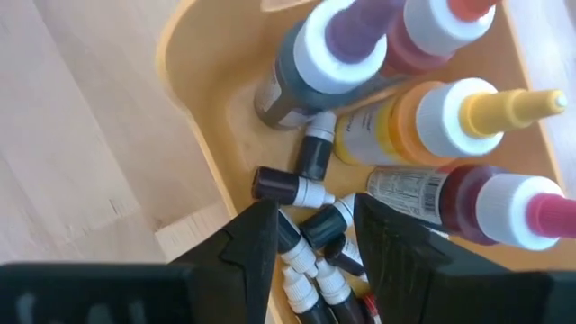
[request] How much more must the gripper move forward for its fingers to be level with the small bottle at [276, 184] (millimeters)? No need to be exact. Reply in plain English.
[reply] Something like 57 mm.
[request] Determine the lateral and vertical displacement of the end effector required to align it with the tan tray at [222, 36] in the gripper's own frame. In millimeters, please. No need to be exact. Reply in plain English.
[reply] Move 38 mm left and 62 mm up.
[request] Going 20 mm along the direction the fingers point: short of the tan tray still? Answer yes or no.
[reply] yes
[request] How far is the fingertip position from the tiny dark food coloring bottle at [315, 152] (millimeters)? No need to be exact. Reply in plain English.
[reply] That's about 71 mm.
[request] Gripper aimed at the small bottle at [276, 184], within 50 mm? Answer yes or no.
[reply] yes
